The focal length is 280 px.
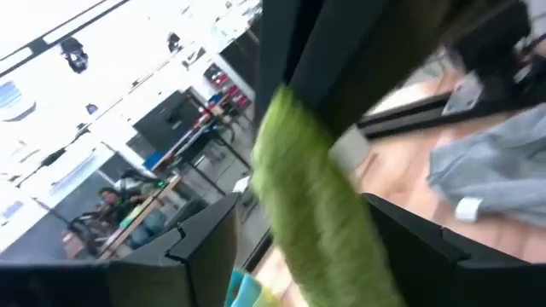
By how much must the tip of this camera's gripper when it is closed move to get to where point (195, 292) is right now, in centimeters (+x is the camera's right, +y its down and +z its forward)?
(-2.8, 1.2, -4.6)

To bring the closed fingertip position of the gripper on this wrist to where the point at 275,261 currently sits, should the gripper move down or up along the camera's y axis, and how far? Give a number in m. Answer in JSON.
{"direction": "down", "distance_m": 0.188}

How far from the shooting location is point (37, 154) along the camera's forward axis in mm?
2908

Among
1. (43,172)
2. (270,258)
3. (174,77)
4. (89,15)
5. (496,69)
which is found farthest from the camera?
(174,77)

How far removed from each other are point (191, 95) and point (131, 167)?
1144 mm

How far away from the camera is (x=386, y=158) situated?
0.526 metres

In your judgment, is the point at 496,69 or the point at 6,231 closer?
the point at 496,69

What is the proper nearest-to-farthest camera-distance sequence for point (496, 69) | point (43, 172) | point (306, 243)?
point (306, 243), point (496, 69), point (43, 172)

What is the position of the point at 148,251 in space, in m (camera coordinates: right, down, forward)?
(-0.029, 0.022, 0.062)

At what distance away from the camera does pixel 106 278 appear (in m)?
0.035

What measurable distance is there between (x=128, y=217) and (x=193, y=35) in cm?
255.6

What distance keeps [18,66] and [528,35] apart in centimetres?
308.4

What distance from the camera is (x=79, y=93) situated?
122.69 inches

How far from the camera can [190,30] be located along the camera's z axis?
3.810 m

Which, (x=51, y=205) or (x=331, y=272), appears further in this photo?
(x=51, y=205)

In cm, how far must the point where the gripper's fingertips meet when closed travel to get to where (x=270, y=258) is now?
49.1

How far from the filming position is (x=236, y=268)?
0.474 meters

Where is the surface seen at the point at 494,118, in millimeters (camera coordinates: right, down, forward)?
(320, -54, 399)

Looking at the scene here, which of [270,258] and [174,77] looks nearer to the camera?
[270,258]

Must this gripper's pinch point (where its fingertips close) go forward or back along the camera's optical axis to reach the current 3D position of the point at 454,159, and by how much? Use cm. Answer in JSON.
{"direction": "forward", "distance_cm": 26.5}

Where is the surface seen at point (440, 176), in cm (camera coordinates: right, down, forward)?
(22.2, 2.8, 36.9)

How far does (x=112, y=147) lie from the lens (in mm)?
3246

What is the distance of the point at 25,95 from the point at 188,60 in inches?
72.36

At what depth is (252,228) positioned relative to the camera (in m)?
2.723

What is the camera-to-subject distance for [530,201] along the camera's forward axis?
0.874 ft

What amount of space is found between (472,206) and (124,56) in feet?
12.819

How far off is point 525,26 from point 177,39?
4.012m
